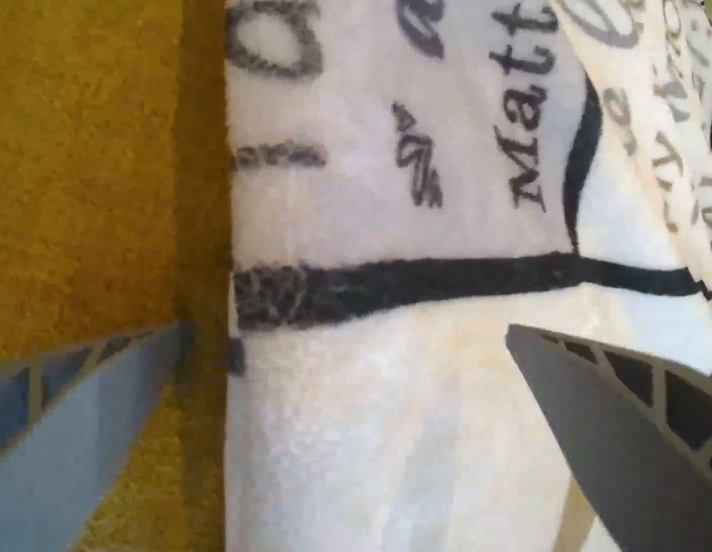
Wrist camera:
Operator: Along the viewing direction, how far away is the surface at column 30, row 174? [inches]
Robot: 3.8 inches
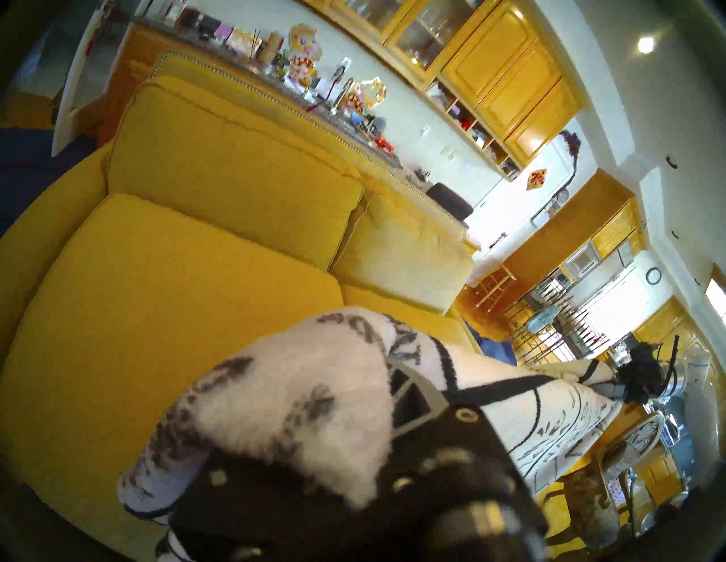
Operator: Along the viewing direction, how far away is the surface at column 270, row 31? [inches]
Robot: 61.7 inches
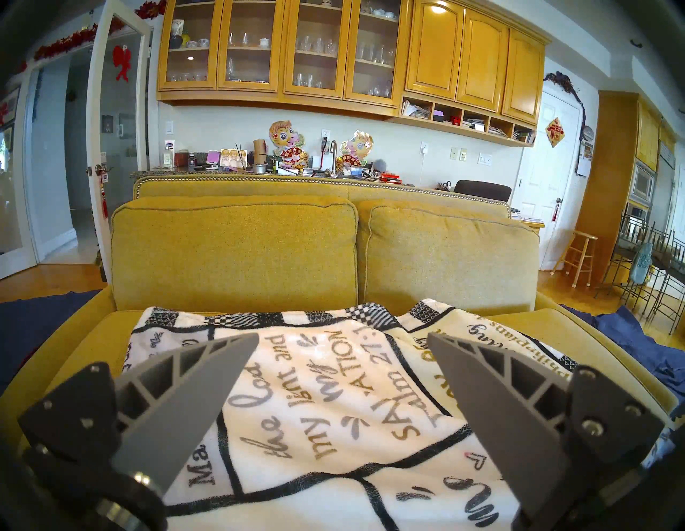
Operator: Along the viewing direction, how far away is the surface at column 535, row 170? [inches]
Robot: 98.8 inches
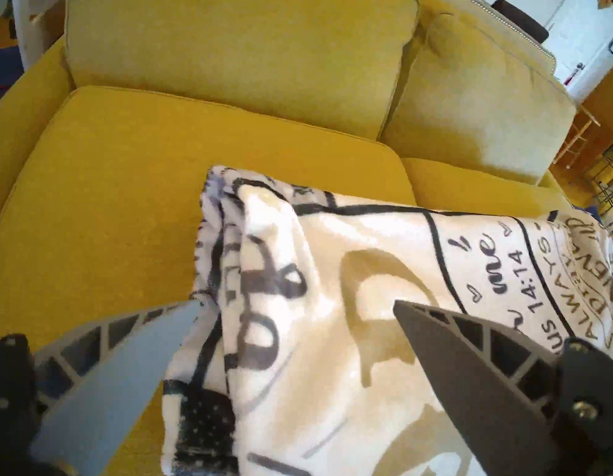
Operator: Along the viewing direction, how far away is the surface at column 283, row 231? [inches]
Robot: 9.7 inches
